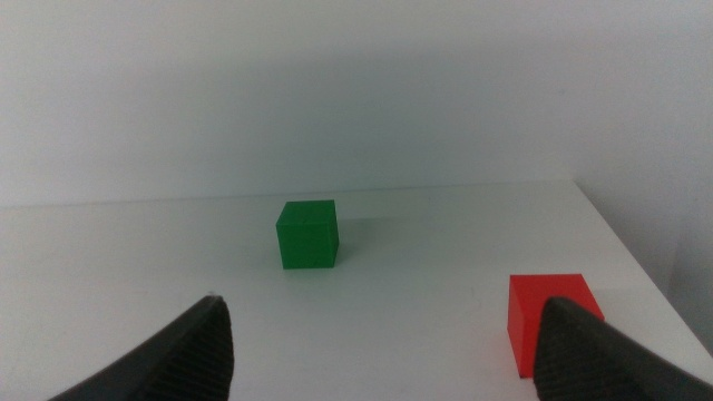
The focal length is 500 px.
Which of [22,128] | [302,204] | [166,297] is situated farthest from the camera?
[22,128]

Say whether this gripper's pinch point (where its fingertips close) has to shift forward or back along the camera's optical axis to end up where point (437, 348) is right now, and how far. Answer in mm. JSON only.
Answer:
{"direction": "forward", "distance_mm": 258}

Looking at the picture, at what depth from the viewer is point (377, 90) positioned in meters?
0.592

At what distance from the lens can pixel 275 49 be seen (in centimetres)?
57.9

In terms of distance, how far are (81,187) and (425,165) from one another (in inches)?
17.95

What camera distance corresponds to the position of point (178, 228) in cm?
59.8

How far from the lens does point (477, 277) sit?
0.456 m

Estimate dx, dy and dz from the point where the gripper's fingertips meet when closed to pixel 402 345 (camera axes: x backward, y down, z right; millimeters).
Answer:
(-263, 76, 33)

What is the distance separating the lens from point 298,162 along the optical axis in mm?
639

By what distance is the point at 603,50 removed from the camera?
556 millimetres

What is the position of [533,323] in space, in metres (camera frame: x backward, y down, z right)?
(-0.319, 0.076, 0.116)

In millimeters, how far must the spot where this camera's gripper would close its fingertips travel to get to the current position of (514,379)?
261

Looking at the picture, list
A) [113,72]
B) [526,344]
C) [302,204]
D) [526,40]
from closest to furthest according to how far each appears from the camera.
1. [526,344]
2. [302,204]
3. [526,40]
4. [113,72]

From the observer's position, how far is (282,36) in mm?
572

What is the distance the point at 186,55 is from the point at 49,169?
0.256 m

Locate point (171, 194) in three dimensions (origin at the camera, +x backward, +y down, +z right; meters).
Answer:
(-0.672, -0.011, -0.237)

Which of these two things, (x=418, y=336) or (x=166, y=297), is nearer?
(x=418, y=336)

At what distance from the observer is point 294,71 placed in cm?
58.9

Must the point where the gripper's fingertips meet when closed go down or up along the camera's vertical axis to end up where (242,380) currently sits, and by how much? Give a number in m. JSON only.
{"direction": "down", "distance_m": 0.096}

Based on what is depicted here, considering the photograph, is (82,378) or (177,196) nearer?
(82,378)

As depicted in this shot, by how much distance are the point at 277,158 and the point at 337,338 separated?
11.90 inches

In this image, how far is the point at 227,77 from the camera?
59.7 centimetres

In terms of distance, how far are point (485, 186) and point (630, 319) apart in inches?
10.71

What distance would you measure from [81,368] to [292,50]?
15.07 inches

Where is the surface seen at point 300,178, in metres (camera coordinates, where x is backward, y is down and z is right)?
(-0.649, -0.031, -0.063)

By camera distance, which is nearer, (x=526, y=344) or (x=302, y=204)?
(x=526, y=344)

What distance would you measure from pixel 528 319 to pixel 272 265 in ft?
0.871
